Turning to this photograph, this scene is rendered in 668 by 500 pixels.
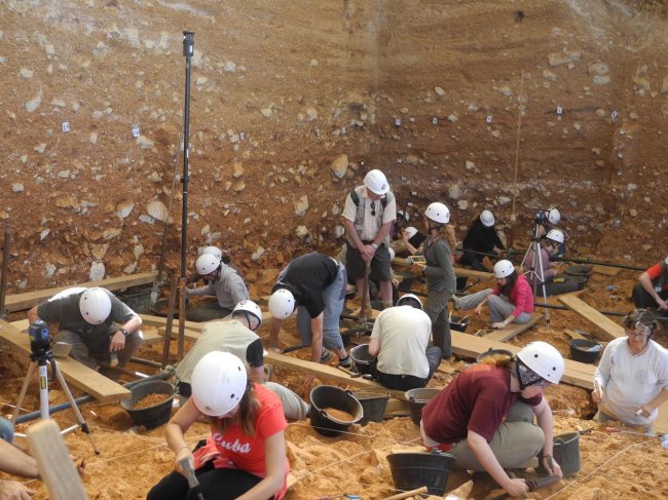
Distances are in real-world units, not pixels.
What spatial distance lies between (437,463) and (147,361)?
11.6ft

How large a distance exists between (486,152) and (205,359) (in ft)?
31.0

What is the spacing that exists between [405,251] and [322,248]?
4.65 ft

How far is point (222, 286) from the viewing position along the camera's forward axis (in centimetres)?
830

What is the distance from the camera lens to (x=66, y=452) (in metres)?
2.60

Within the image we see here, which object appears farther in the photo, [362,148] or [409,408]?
[362,148]

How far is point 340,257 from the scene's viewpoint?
9.64 metres

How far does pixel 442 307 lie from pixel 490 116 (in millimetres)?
5586

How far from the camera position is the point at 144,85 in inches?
375

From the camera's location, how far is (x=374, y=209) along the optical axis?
29.3 ft

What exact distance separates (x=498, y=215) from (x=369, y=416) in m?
7.09

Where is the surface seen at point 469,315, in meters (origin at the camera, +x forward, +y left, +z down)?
(9.70, -1.72, 0.84)

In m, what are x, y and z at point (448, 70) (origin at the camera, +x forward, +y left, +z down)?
(12.60, -1.90, -2.98)

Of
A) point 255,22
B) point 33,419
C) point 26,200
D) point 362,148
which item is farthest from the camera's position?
point 362,148

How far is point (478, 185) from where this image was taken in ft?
42.0

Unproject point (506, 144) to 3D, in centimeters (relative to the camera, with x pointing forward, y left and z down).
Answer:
(1246, -282, -173)

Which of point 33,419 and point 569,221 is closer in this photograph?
point 33,419

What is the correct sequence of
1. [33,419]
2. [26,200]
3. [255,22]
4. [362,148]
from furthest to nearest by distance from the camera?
[362,148], [255,22], [26,200], [33,419]

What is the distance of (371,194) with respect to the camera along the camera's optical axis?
29.0 ft

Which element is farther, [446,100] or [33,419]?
[446,100]

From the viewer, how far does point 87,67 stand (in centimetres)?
891

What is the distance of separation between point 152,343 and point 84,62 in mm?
3531

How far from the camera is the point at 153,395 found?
6.39m
